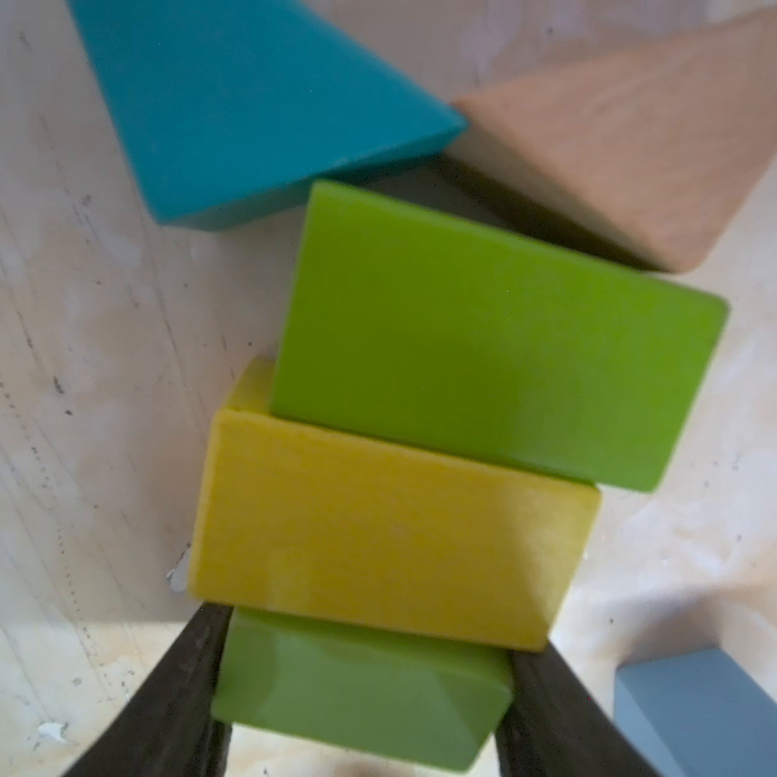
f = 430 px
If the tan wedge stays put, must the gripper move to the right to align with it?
Yep
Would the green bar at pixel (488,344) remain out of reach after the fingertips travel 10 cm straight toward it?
Nope
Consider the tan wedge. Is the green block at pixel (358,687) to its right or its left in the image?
Left
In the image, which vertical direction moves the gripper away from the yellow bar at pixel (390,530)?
Down
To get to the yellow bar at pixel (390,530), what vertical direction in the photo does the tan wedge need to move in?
Down
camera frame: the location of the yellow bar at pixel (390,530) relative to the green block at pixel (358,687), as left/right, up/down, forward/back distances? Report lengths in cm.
Right by 0.5 cm / up by 2.7 cm / back by 0.8 cm
